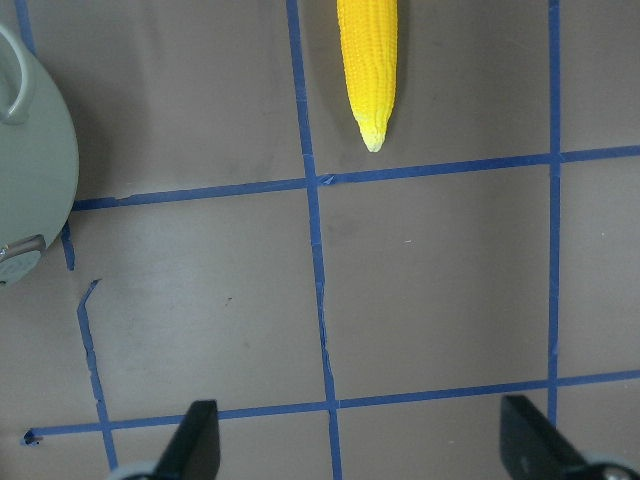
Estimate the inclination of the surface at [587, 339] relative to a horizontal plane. 0°.
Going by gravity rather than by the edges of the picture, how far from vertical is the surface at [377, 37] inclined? 82°.
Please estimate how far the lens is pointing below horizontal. 78°.
